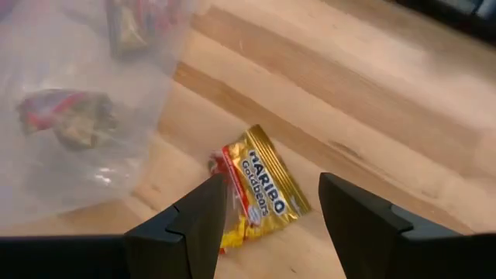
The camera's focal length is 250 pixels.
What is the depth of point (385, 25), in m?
0.196
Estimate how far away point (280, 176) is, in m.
0.181
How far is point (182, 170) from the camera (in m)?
0.188
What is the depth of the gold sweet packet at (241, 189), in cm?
17.9
